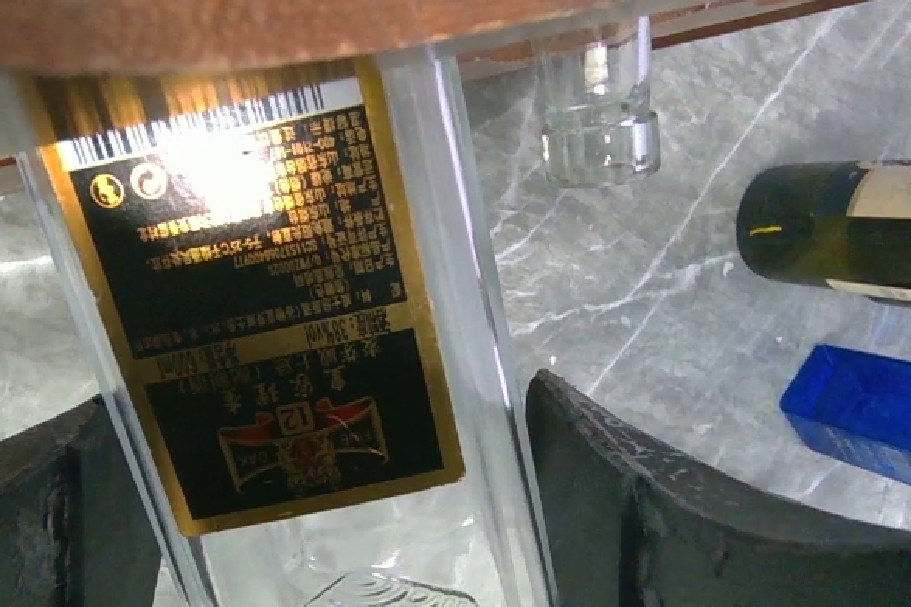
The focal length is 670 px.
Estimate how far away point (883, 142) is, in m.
0.465
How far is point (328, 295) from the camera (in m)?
0.107
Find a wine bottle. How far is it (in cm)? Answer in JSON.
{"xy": [900, 232], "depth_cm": 32.8}
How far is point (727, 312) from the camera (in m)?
0.422
